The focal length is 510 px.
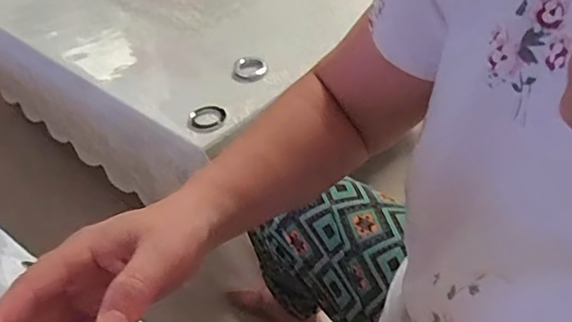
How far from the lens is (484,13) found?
0.277m

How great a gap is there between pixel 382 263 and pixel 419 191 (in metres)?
0.262

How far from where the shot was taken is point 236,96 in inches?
34.71

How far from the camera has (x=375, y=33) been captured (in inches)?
14.29

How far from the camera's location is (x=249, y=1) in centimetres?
117.4

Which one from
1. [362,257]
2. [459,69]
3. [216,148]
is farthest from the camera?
[216,148]

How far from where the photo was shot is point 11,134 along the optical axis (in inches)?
74.95

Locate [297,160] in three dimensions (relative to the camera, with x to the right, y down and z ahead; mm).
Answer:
(9, 0, 396)

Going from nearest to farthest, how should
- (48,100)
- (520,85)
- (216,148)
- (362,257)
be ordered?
(520,85)
(362,257)
(216,148)
(48,100)

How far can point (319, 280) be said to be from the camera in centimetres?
63.0

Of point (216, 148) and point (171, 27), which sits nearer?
point (216, 148)

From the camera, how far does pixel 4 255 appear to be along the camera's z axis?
608mm

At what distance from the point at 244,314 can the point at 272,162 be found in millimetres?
667

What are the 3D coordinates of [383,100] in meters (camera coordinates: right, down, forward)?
(0.081, -0.050, 0.421)

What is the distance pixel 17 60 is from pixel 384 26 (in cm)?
104.1

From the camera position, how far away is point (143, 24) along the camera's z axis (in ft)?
3.729

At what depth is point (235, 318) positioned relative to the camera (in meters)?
0.967

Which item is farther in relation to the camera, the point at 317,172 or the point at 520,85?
the point at 317,172

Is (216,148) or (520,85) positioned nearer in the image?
(520,85)

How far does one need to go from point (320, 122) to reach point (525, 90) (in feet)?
0.583

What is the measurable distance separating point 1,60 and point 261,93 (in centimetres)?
74.5

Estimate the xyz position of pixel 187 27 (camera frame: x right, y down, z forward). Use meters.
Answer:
(-0.215, -0.293, 1.110)

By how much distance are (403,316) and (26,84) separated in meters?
1.113
